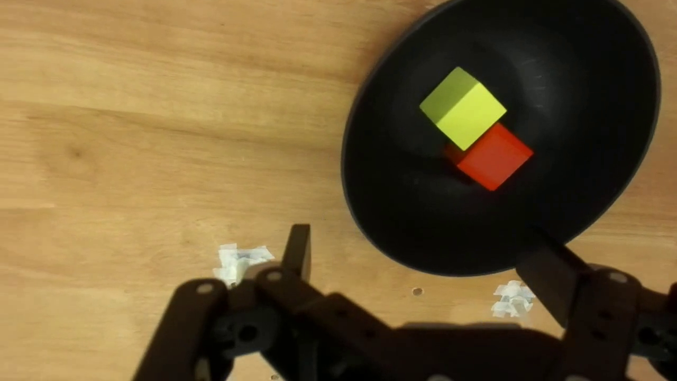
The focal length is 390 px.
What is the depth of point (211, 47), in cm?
22.7
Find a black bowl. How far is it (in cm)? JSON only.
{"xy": [558, 54], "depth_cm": 22.6}
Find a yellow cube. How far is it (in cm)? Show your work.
Pixel: (461, 107)
Endpoints: (438, 84), (485, 131)
Apparent span = sqrt((485 - 438)**2 + (131 - 84)**2) = 66 px
True span ~ 4.1 cm
Distance from the camera = focal length * true span / apparent span = 390 * 4.1 / 66 = 24.2 cm
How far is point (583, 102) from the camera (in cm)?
23.1
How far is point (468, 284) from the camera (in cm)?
35.1
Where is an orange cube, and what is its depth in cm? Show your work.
Pixel: (497, 155)
Endpoints: (467, 173), (508, 130)
Apparent span = sqrt((508 - 467)**2 + (173 - 130)**2) = 59 px
True span ~ 3.5 cm
Distance from the camera = focal length * true span / apparent span = 390 * 3.5 / 59 = 23.1 cm
